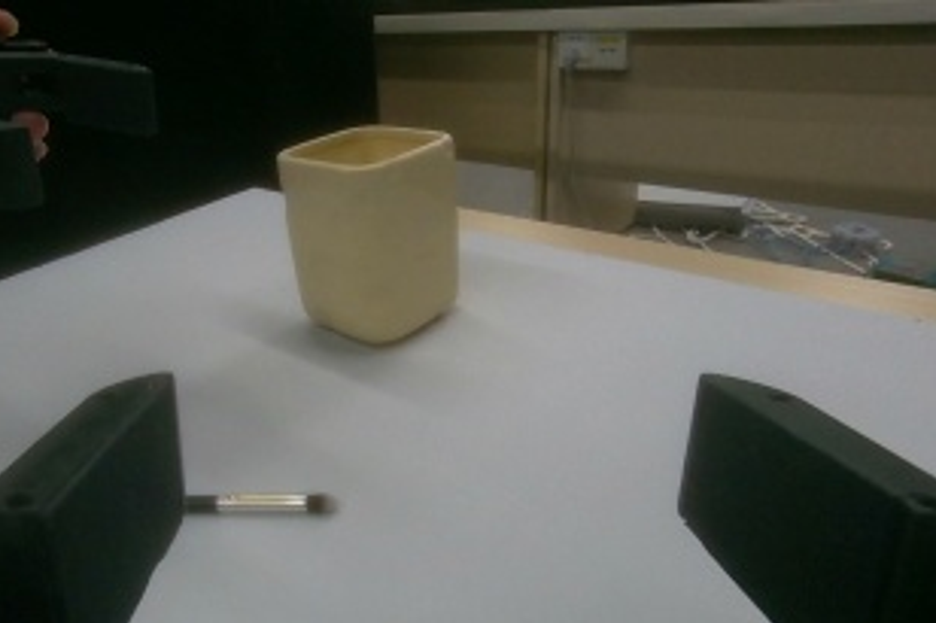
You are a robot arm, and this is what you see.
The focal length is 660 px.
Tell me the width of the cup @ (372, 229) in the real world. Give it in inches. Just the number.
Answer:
3.9
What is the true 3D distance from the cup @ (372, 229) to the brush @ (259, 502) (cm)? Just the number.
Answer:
15.6
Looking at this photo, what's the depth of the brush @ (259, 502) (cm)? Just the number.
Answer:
29.4
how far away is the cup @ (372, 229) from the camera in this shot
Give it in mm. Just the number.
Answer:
356
